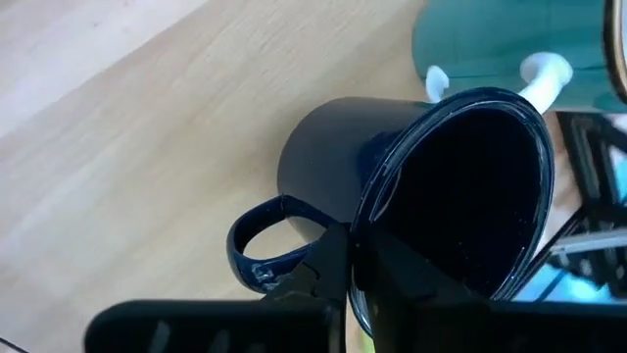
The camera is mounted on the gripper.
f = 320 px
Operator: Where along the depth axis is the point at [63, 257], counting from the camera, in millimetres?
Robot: 158 millimetres
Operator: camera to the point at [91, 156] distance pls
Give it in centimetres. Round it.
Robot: 16 centimetres
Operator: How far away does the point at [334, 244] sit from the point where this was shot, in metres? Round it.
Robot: 0.08 metres
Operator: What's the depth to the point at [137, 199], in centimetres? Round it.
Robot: 17 centimetres
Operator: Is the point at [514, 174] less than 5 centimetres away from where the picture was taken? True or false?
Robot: False
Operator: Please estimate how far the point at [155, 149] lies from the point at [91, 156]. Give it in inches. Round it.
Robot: 1 inch
